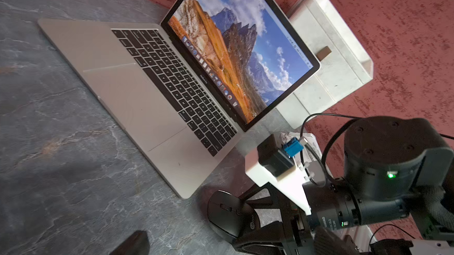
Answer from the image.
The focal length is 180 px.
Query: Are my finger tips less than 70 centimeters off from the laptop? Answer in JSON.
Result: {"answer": true}
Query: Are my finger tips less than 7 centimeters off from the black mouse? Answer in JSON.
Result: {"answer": false}
